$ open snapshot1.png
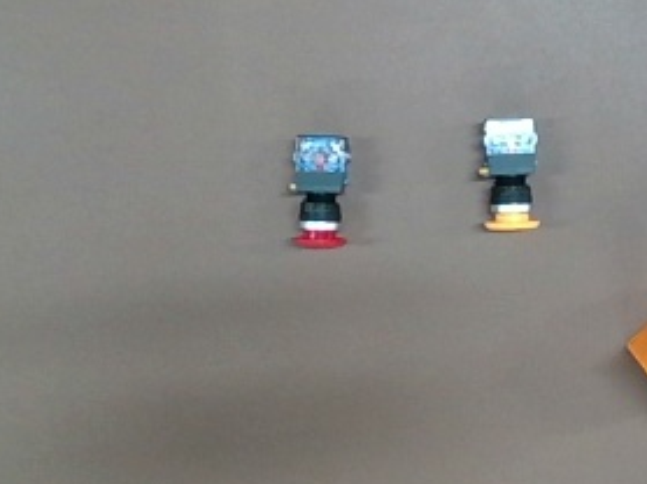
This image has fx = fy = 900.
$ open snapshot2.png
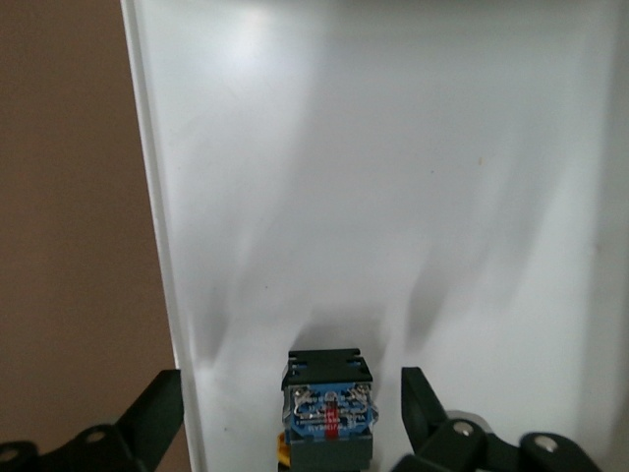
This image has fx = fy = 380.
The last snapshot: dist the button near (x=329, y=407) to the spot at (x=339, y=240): 65 mm.
